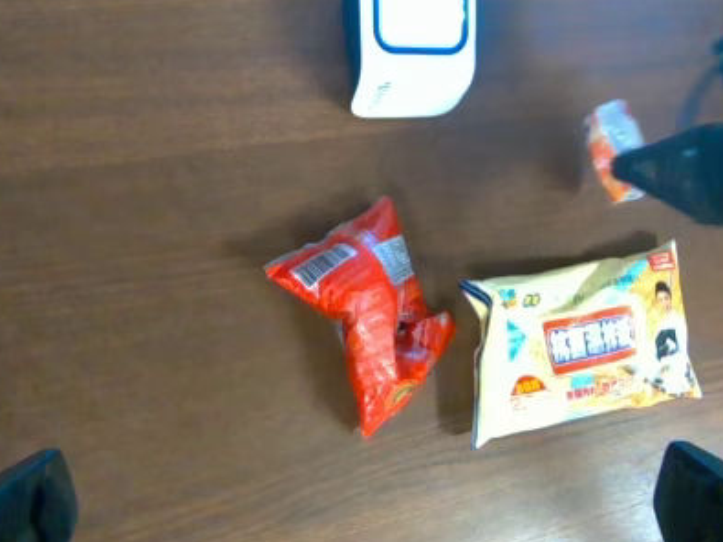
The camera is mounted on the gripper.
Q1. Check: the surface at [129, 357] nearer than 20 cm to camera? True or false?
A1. False

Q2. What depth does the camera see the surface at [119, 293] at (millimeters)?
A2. Estimated at 417 mm.

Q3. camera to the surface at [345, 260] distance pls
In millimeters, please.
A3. Estimated at 409 mm.

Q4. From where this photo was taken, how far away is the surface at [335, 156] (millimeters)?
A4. 473 mm or so.

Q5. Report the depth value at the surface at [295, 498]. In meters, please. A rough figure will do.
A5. 0.43 m from the camera.

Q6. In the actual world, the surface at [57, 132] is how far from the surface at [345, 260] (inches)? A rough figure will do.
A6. About 9 in apart.

